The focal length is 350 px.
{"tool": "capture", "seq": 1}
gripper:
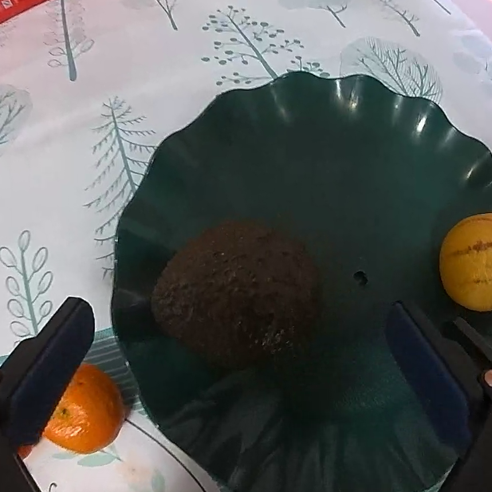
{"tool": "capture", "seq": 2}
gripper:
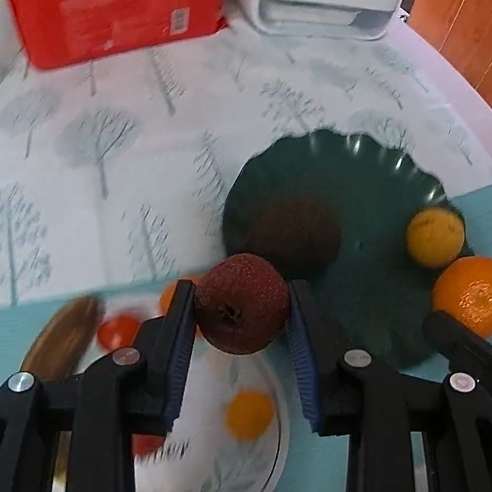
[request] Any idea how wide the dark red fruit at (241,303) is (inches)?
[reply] 1.2
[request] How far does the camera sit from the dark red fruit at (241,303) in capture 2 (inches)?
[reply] 4.0
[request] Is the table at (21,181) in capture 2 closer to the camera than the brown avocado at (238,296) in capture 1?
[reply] no
